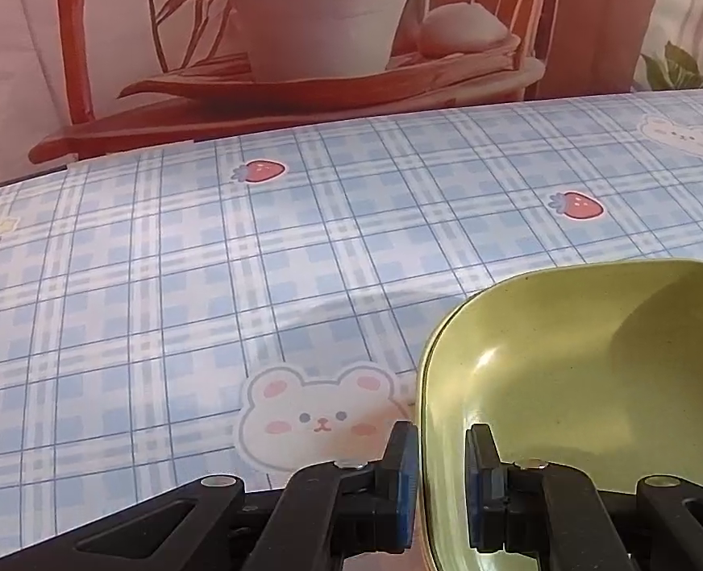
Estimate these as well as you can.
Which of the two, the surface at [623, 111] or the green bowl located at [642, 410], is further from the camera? The surface at [623, 111]
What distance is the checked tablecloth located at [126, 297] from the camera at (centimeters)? 28.0 cm
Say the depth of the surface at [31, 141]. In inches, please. 17.4 in
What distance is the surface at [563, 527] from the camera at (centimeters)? 7.6 cm
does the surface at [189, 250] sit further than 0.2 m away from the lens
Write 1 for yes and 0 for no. 1
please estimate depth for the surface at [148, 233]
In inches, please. 12.3 in
